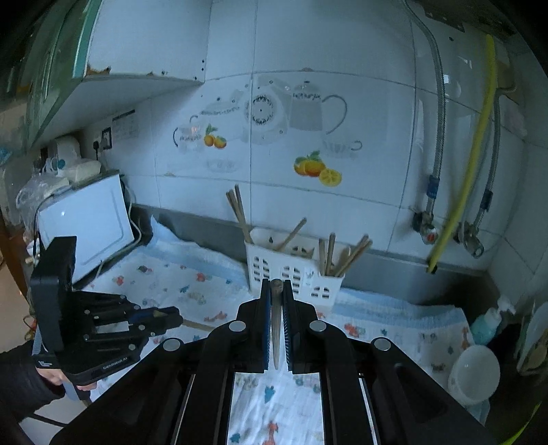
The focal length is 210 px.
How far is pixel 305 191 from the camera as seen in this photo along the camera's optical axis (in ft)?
1.421

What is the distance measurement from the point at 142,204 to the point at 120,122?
1.038ft

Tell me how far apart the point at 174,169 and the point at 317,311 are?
0.515 m

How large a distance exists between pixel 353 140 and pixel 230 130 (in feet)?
0.858

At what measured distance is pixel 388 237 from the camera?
41.1 centimetres

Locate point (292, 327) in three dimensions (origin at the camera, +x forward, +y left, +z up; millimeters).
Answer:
(80, -8, -39)

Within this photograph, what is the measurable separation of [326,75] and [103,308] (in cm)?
49.4

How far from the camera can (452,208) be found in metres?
0.323

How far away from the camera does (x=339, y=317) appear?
40.4cm

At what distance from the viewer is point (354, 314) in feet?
1.341

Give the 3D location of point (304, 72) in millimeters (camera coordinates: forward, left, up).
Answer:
(317, -61, 310)

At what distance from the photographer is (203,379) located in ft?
0.162

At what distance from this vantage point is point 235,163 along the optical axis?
0.458 meters

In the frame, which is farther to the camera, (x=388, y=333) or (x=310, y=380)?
(x=388, y=333)

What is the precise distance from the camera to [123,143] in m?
0.551

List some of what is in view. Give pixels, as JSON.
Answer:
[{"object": "brown chopstick", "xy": [276, 325]}, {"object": "blue bottle", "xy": [486, 325]}, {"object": "white appliance", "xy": [86, 219]}, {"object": "yellow hose", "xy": [472, 163]}]

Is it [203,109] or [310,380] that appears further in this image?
[203,109]

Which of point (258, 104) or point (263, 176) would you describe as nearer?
point (258, 104)
